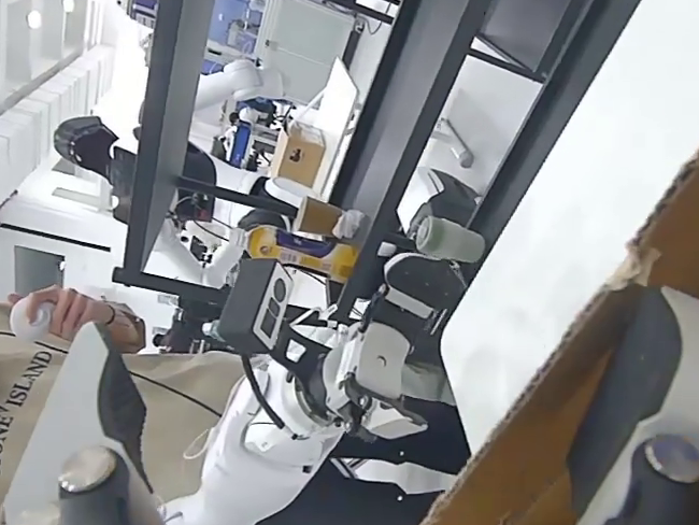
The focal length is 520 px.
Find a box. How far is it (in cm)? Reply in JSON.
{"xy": [299, 153], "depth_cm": 172.3}
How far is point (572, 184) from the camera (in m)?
0.55
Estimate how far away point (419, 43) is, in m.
0.78
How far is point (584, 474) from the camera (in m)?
0.09
